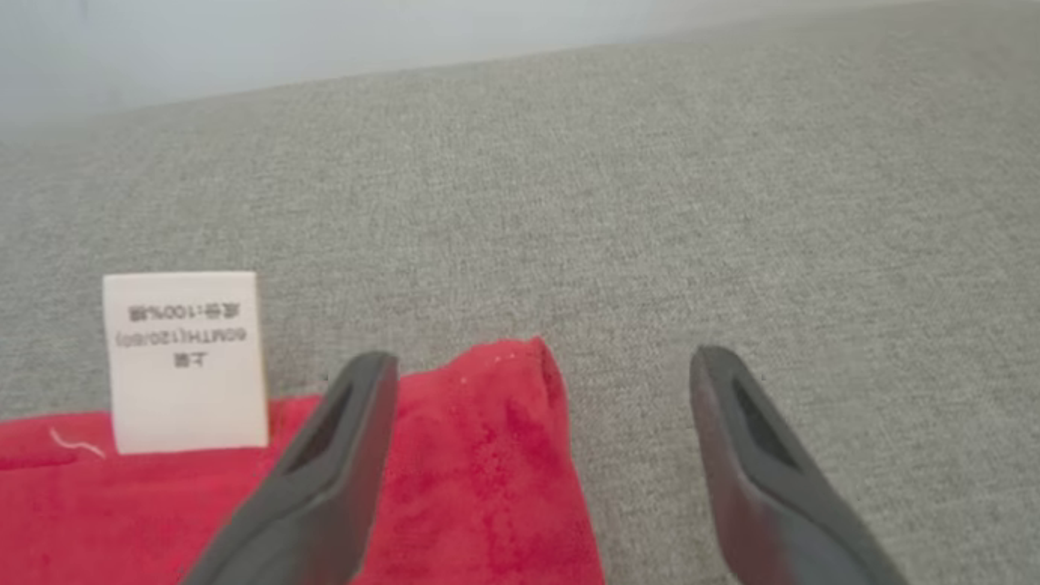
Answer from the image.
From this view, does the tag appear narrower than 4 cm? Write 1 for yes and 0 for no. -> 1
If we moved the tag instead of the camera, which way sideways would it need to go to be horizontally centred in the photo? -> Right.
